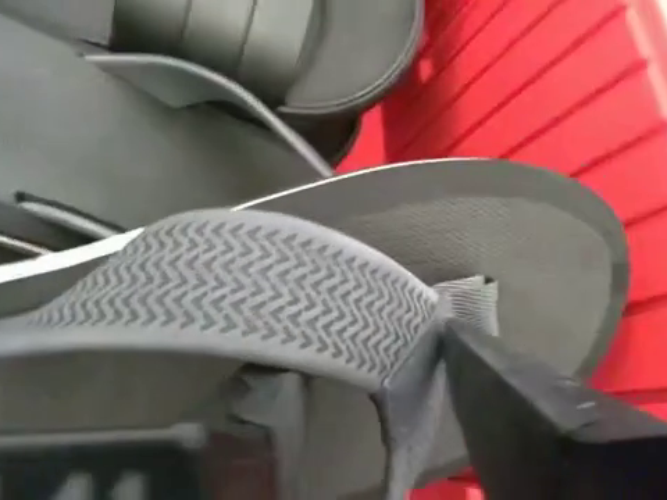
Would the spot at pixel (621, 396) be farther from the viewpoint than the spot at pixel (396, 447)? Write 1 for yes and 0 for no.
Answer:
1
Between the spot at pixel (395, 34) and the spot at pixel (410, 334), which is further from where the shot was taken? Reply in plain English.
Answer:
The spot at pixel (395, 34), by depth.
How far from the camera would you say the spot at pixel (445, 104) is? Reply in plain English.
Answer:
Roughly 287 mm.
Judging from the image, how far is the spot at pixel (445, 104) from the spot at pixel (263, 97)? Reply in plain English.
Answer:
My estimate is 134 mm.
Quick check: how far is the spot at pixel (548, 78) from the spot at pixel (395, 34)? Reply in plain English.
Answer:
Somewhere around 79 mm.
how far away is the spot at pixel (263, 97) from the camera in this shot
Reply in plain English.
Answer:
I'd say 205 mm.
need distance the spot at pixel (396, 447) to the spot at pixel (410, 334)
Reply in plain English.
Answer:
Looks like 27 mm.
